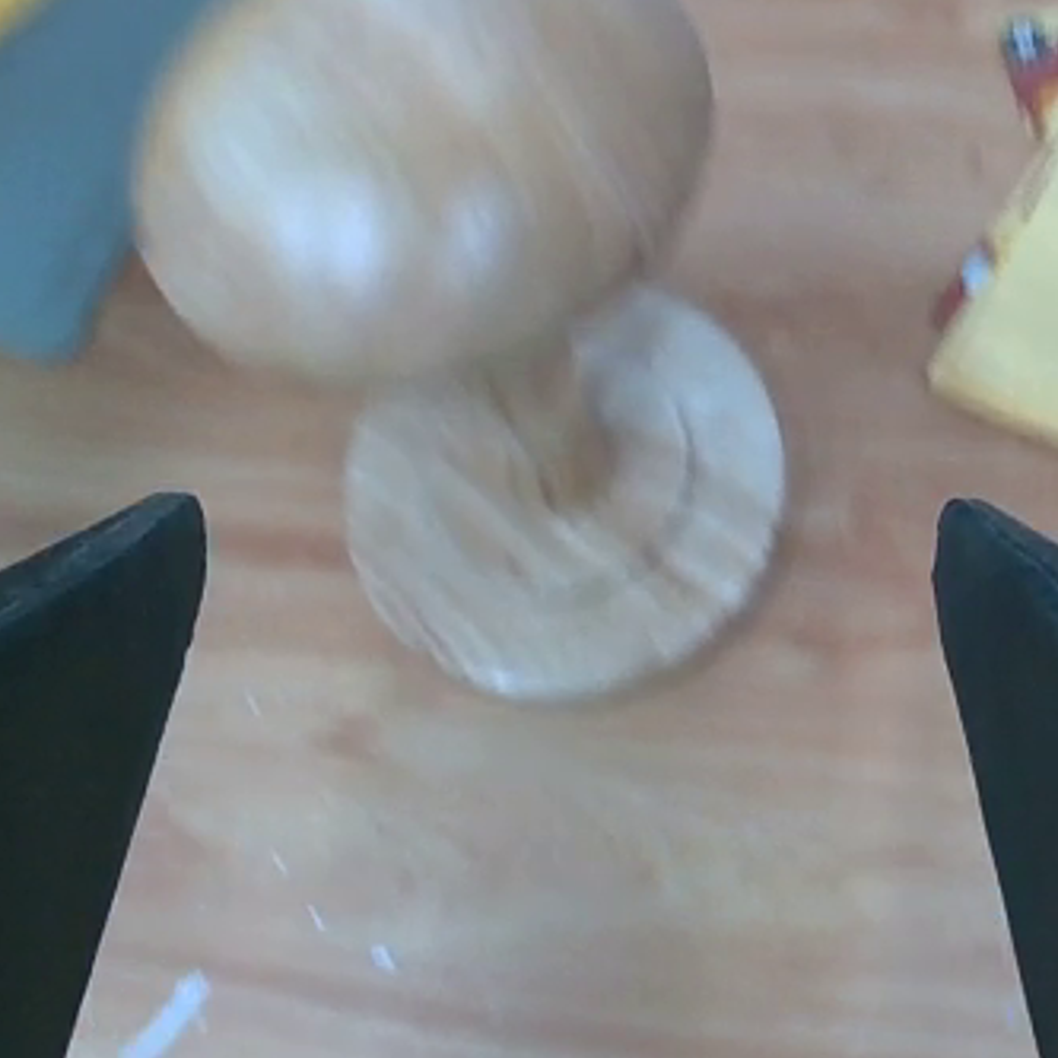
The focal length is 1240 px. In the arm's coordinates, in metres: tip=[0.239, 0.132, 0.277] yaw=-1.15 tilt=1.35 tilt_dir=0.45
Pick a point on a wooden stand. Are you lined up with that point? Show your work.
Wooden stand: pixel (430, 138)
Going straight down, the gripper lands at: (717, 824)
Offset right in the image ≈ -0.033 m
Offset up in the image ≈ 0.092 m
Image right, in the arm's axes = (cos(yaw), sin(yaw)) = (cos(-1.15), sin(-1.15)) = (0.408, -0.913)
Image up, in the arm's axes = (-sin(yaw), cos(yaw)) = (0.913, 0.408)
Move = offset right × image right + offset up × image up = -0.033 × (0.408, -0.913) + 0.092 × (0.913, 0.408) = (0.071, 0.068) m
New position = tip + move = (0.239, 0.132) + (0.071, 0.068) = (0.310, 0.200) m
Length of the move = √(0.071² + 0.068²) = 0.098 m
Lined up (within 0.02 m)? 0.098 ≥ 0.02, so no
